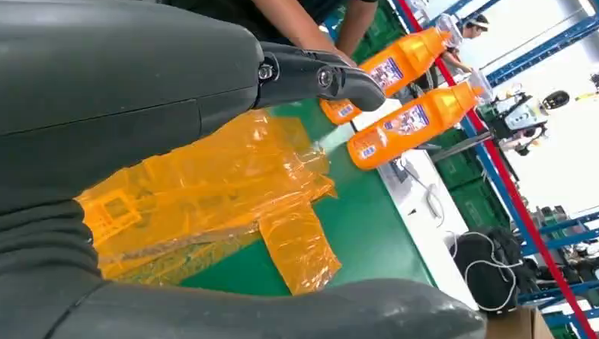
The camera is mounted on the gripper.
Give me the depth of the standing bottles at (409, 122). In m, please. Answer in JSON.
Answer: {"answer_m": 0.674}
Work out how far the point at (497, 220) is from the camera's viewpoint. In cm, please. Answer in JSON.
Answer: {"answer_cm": 225.6}
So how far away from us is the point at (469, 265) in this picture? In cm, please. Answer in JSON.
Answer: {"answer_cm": 92.2}
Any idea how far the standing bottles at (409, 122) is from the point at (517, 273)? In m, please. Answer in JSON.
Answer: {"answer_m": 0.560}
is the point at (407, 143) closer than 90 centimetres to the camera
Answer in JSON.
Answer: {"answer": true}
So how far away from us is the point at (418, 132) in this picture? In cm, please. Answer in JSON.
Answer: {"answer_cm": 67.1}
